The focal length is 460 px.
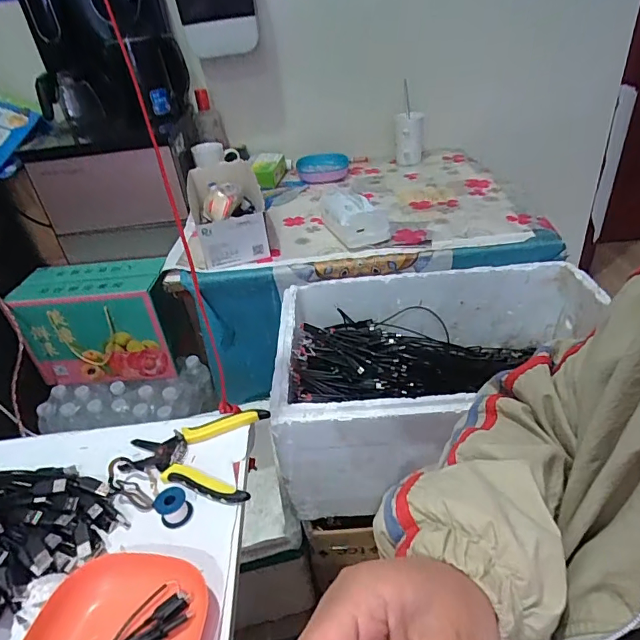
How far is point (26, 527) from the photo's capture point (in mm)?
427

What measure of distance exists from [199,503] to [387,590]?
32.1 centimetres

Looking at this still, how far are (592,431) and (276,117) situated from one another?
112.4cm

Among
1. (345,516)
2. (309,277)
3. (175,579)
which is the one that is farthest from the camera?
(309,277)

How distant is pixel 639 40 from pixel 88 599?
5.493ft

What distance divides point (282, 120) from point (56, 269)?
657mm

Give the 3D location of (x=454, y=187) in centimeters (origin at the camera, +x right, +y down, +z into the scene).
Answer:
(30.2, -29.7, 104.3)

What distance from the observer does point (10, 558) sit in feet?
1.335

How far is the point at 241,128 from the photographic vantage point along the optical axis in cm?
127.8

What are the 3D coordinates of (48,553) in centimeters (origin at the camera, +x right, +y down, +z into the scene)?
(-23.5, 20.2, 40.1)

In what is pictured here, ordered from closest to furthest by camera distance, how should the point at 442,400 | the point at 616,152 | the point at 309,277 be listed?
the point at 442,400 → the point at 309,277 → the point at 616,152

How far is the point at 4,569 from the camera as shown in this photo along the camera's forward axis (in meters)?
0.401

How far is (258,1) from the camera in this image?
1.000 m

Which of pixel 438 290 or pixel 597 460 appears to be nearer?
pixel 597 460

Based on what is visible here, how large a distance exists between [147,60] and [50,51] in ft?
0.733

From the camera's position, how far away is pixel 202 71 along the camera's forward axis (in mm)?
1107

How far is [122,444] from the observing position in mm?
549

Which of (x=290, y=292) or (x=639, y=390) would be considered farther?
(x=290, y=292)

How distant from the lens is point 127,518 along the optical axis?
464 millimetres

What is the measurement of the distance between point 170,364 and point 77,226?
0.368m

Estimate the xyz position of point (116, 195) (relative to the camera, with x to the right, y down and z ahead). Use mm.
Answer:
(-420, -257, 956)

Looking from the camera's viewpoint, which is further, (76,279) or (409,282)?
(76,279)

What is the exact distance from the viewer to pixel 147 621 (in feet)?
1.242
